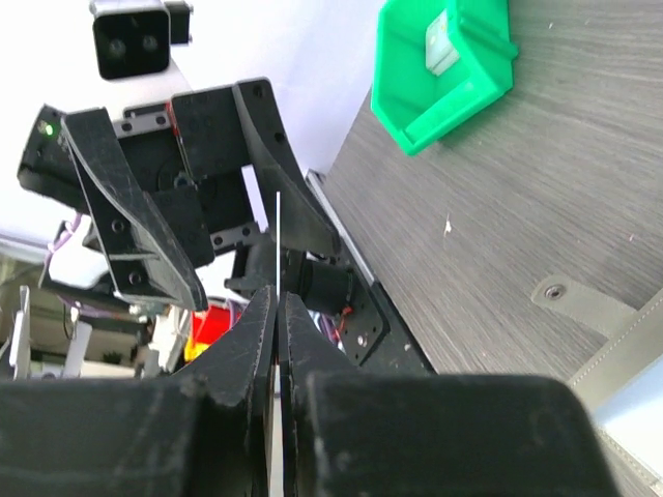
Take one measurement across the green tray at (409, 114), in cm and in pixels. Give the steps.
Real span ~ 13.7 cm
Edge pixels: (374, 77), (512, 77)
Span in the image = 512 - 374 = 138 px
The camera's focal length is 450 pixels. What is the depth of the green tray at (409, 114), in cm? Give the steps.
Distance = focal length * real span / span in the image = 450 * 13.7 / 138 = 44.7 cm
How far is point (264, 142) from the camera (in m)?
0.251
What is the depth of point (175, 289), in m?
0.207
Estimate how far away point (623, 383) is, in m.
0.236
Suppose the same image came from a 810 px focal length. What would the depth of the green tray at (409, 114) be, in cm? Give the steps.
Distance = focal length * real span / span in the image = 810 * 13.7 / 138 = 80.4 cm
